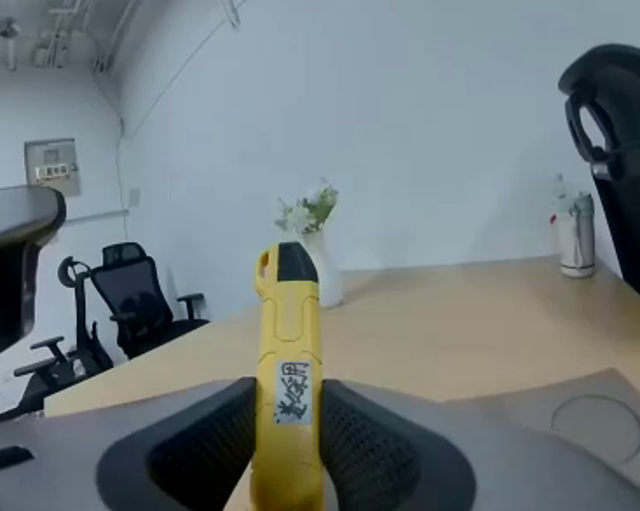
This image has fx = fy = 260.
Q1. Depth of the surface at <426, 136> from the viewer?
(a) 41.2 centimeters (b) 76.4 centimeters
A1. (b)

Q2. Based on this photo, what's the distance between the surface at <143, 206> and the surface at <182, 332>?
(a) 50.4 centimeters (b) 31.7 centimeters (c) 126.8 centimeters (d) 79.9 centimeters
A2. (c)

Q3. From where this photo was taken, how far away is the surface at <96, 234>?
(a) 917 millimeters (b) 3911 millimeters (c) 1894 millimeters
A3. (c)

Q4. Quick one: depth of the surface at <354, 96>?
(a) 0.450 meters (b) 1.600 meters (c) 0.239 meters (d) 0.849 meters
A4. (d)

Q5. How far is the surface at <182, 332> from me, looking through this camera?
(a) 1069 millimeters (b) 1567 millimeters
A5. (b)

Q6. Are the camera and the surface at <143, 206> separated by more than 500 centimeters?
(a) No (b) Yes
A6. (a)

